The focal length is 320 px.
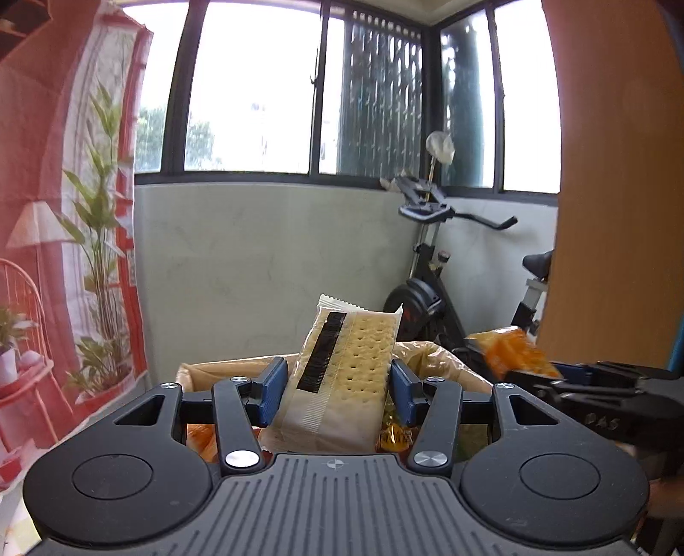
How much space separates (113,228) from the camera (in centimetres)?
86.9

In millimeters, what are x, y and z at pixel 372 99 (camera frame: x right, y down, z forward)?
(188, -1046, 1538)

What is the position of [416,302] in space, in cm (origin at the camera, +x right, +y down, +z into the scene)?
(32.4, 5.9, 129.5)

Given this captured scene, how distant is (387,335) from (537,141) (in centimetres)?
142.0

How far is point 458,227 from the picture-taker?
1440mm

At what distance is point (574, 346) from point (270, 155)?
1440 millimetres

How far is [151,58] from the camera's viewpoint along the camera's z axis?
3.396 feet

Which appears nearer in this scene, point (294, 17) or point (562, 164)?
point (562, 164)

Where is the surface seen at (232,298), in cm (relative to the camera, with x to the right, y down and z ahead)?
(-46.1, 4.5, 133.5)

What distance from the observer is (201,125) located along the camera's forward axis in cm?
125.2

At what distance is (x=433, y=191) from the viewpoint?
1.289 metres

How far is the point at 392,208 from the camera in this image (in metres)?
1.546

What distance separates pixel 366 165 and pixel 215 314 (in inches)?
42.36

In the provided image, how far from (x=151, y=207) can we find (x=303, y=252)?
712 mm

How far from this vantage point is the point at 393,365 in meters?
0.128

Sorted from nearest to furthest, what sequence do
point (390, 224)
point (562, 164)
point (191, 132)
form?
point (562, 164) → point (191, 132) → point (390, 224)

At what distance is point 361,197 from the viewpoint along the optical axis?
1487 mm

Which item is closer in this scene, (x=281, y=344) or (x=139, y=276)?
(x=139, y=276)

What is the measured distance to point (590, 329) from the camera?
1.292 ft

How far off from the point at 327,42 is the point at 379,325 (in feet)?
6.114

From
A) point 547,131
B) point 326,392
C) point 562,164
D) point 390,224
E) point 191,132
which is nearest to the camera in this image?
point 326,392

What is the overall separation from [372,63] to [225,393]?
75.98 inches
